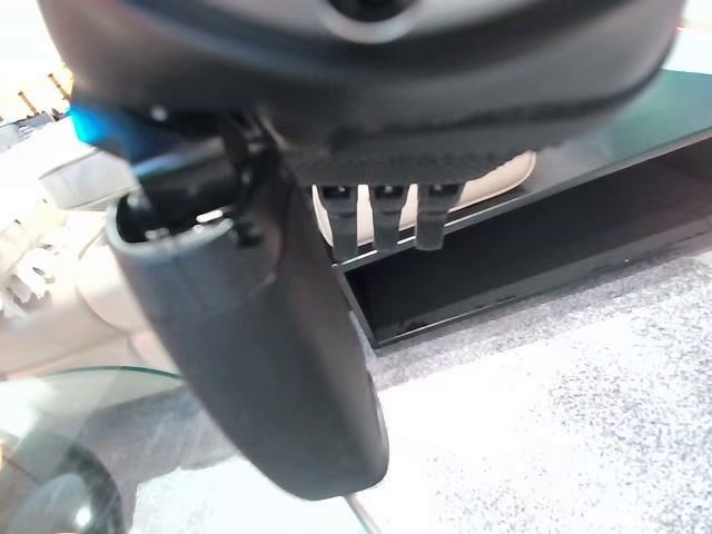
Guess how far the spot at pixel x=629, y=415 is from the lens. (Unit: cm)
39.8 cm
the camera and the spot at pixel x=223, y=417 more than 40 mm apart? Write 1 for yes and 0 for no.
1
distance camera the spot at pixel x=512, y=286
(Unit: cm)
57.7 cm
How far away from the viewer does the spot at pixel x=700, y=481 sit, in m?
0.327 m
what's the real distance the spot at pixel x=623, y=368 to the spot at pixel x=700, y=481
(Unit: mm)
142 mm
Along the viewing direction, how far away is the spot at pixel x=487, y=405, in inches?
18.5 in
